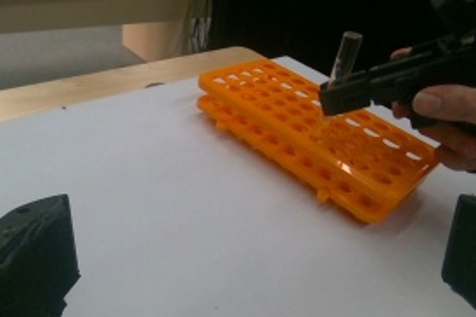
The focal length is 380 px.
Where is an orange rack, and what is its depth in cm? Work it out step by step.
Location: (286, 104)
Opposite edges: (199, 77), (410, 192)
Apparent span = √((410 - 199)² + (192 - 77)²) = 240 px
Real span ≈ 24.4 cm
Depth = focal length · real span / apparent span = 380 · 24.4 / 240 = 38.6 cm
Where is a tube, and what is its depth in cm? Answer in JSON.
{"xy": [347, 52], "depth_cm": 31.4}
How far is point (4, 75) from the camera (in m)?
1.787
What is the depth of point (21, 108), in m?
0.432
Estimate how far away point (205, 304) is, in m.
0.257
